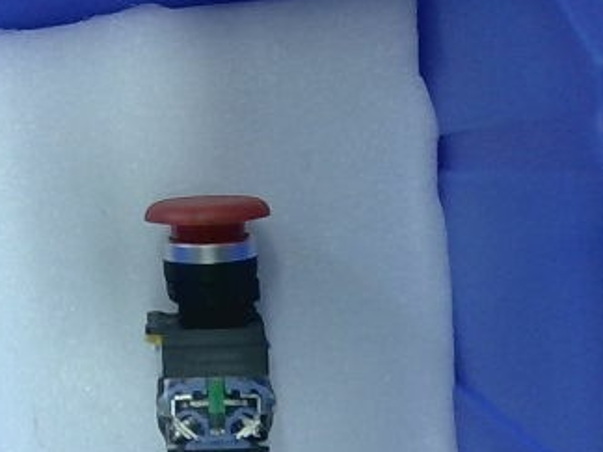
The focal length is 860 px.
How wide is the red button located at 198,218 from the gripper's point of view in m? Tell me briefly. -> Roughly 0.014 metres.
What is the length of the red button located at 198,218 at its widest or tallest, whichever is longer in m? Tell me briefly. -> About 0.033 metres.
